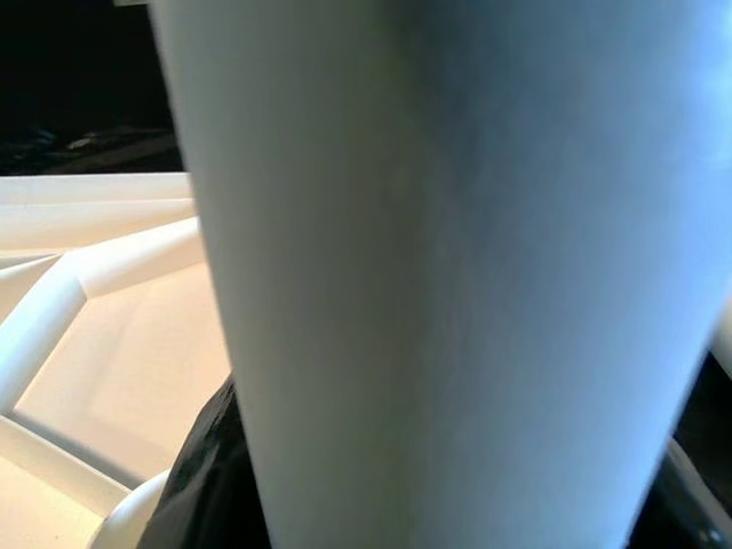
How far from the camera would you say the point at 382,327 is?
0.164 ft

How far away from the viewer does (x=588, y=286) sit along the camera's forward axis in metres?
0.048

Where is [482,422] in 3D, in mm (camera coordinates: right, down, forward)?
(13, 18, 53)

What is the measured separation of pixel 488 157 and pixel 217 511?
5.2cm

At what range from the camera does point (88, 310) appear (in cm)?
24.5

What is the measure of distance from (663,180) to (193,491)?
0.064 metres

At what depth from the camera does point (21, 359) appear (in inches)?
8.19

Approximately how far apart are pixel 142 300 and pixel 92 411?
75 mm

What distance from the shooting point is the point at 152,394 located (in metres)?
0.198

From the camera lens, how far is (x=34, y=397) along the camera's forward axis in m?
0.194

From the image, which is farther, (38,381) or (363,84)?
(38,381)

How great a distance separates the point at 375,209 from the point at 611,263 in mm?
25

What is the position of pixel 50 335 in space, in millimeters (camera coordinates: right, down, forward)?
(-154, 32, 225)

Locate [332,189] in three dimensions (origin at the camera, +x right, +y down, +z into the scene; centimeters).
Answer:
(-0.3, -0.8, 4.7)

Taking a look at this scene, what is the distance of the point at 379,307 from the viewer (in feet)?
0.161

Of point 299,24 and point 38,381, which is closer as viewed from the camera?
point 299,24

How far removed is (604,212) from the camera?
1.78 inches

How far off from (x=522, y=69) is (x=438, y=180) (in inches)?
0.47

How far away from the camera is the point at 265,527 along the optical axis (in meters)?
0.063

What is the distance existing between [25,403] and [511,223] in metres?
0.222
